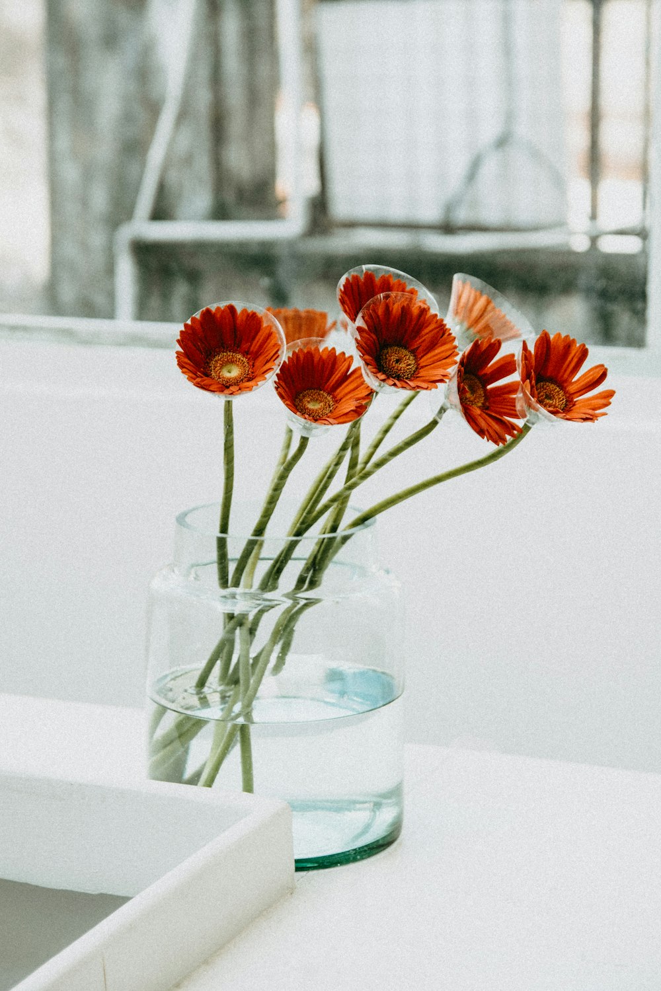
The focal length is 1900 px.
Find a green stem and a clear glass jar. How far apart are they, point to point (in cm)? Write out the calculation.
Green stem: pixel (247, 699), depth ~ 130.2 cm
Clear glass jar: pixel (281, 677), depth ~ 130.9 cm
Gap in the image plane ~ 2.8 cm
Depth gap = 130.9 - 130.2 = 0.7 cm
Straight-line distance = sqrt(gap in the image plane**2 + depth gap**2) = sqrt(2.8**2 + 0.7**2) = 2.9 cm
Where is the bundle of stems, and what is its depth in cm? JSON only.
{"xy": [245, 627], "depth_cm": 129.7}
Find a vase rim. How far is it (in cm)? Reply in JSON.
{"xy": [269, 536], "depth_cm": 134.0}
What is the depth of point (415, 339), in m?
1.246
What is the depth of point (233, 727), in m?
1.299
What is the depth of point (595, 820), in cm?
142.3
